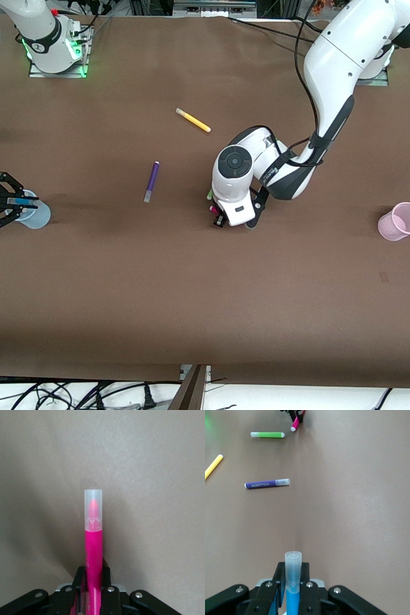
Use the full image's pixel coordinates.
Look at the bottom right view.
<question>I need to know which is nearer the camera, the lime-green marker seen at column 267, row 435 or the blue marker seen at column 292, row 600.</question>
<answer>The blue marker.</answer>
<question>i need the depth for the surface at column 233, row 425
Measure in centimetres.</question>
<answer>63.6 cm.</answer>
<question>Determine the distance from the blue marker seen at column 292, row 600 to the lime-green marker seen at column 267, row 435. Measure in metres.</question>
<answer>0.519 m.</answer>
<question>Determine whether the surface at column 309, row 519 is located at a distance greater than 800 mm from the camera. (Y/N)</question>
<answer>N.</answer>
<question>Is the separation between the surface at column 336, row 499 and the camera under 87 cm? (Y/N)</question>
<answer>Y.</answer>
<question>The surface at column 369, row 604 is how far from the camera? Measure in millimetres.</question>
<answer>98 mm.</answer>
